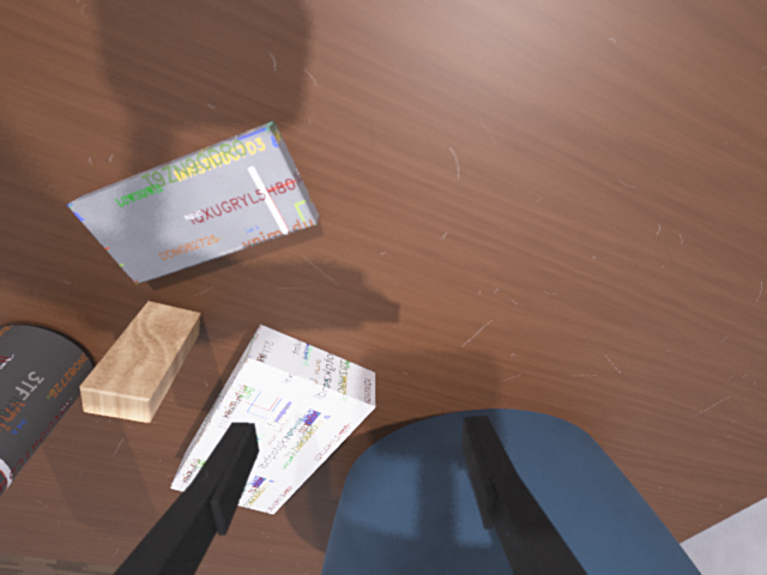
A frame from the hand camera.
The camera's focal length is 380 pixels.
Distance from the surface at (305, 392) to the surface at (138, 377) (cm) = 8
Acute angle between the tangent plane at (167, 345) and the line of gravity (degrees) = 0
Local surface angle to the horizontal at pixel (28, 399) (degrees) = 90
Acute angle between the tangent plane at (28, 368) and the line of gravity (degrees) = 0
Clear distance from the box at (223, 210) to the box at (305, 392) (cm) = 5
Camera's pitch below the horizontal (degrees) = 55
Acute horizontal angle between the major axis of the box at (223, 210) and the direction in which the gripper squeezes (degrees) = 18
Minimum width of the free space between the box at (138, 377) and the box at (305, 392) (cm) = 3
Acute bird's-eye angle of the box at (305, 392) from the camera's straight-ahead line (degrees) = 34
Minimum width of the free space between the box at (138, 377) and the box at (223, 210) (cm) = 2
